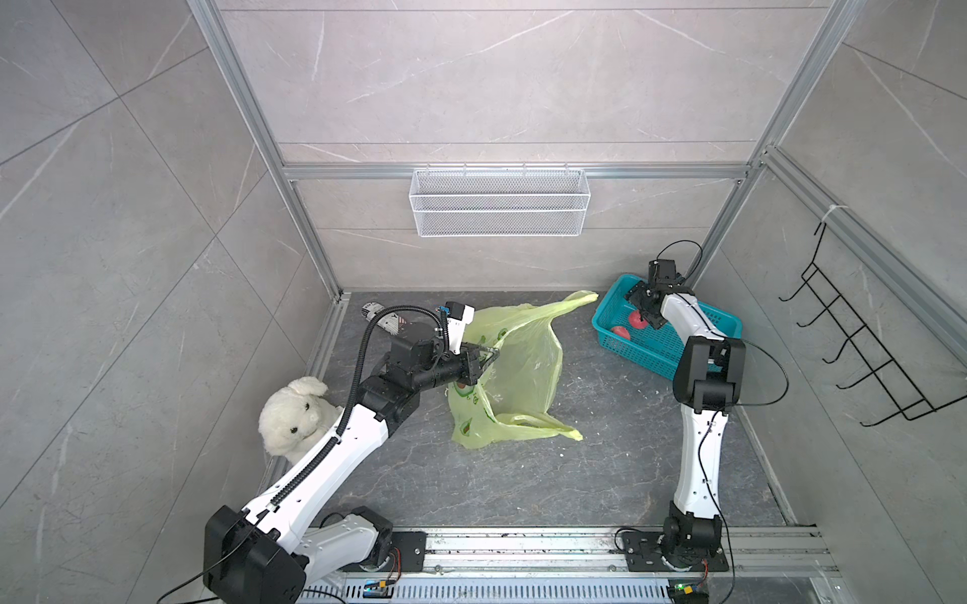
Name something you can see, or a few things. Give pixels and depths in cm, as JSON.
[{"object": "black wire hook rack", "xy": [911, 403], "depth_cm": 58.8}, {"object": "white wire mesh basket", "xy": [444, 206], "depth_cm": 90.1}]
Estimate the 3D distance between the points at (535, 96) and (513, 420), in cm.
70.1
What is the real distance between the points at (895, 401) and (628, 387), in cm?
49.7
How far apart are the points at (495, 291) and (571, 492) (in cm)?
64.8
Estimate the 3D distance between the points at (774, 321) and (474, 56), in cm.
93.9
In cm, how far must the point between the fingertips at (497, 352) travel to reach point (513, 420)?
14.0
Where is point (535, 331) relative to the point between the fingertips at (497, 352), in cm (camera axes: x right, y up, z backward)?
9.0, 3.7, -12.7
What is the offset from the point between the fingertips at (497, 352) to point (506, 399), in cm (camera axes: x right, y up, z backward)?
2.6, -13.7, -20.0
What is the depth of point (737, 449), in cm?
89.7
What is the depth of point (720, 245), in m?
1.096
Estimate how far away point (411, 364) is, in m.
0.563
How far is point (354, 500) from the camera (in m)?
0.823
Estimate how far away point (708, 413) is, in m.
0.651
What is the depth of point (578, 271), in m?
1.215
